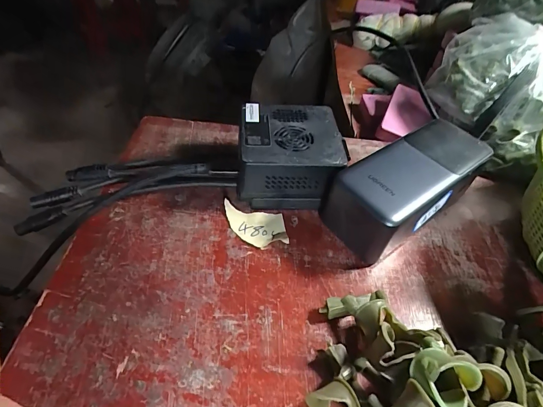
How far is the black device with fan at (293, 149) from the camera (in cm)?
26.7
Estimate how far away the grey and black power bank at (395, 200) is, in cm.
25.4
